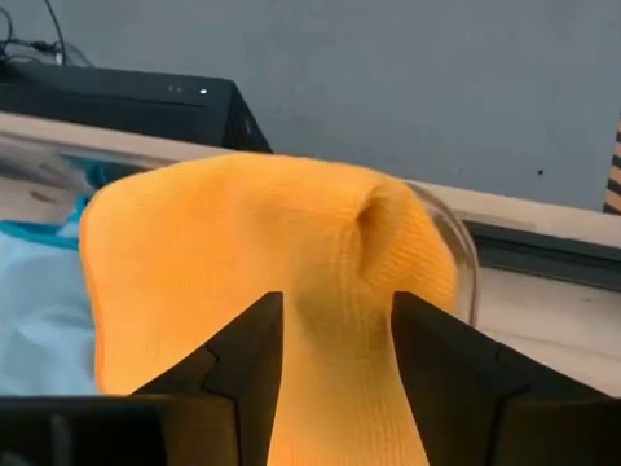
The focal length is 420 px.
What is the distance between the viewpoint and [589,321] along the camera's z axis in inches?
8.94

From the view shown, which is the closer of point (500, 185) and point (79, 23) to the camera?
point (500, 185)

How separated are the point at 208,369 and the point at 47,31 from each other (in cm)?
156.8

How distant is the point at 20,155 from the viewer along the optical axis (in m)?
0.264

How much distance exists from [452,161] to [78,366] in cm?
101.6

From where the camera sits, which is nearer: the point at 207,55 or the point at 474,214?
the point at 474,214

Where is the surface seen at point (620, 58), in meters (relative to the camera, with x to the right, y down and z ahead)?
(0.808, -0.454, 1.098)

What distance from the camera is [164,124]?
2.145 feet

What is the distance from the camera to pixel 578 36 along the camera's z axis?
44.22 inches

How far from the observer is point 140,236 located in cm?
14.5

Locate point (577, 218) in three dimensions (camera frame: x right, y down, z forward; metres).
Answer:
(0.147, -0.008, 0.232)

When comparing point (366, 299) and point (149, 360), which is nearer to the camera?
point (366, 299)

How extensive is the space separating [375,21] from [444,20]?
0.188 metres

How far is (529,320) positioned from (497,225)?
0.180 feet

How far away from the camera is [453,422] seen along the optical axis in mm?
74

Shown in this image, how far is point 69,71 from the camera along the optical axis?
0.696 meters

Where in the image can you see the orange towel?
[245, 253]

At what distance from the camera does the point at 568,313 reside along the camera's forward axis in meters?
0.229
